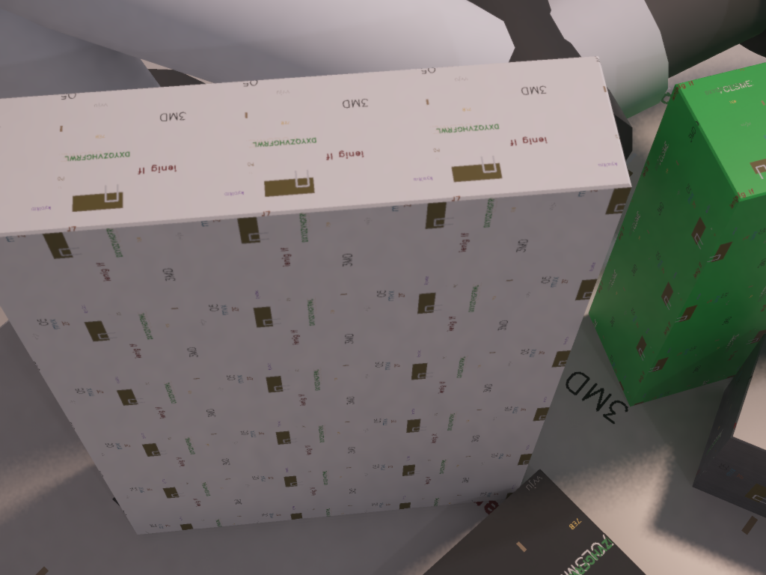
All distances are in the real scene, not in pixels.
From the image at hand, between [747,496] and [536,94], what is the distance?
30.9cm

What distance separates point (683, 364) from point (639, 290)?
0.170ft

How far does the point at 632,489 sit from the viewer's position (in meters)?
0.590

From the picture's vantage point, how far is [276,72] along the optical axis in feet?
1.383

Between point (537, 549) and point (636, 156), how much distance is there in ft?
0.870

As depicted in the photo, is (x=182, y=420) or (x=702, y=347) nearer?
(x=182, y=420)

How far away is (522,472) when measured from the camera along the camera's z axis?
1.806 ft

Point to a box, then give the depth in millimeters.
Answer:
[309, 280], 362 millimeters

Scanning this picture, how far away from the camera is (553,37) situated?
0.495m

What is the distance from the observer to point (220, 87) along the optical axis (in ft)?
1.142

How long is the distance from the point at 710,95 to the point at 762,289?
0.110 metres

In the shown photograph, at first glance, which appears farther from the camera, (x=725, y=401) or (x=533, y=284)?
(x=725, y=401)

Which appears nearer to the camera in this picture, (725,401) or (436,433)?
(436,433)

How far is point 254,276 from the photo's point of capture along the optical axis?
1.170 ft

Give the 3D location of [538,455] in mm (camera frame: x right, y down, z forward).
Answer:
(83, 89, 598)

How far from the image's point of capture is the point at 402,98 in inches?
13.67

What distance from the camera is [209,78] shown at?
428mm

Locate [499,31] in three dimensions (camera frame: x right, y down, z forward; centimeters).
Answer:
(5.0, -11.0, 48.4)
